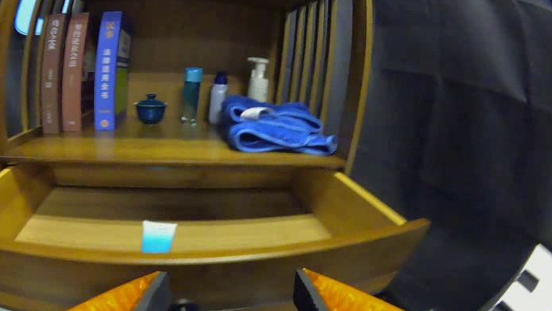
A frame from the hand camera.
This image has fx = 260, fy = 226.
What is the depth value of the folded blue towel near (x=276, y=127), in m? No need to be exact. The depth is 0.40 m.
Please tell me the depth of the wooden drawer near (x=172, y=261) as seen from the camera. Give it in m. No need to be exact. Its depth is about 0.14 m.
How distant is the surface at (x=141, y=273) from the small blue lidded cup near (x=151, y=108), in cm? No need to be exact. Around 43 cm, point to point.
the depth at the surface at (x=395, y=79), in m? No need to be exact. About 0.83 m.
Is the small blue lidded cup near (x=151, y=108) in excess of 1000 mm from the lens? no
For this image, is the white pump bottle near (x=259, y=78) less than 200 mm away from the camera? no
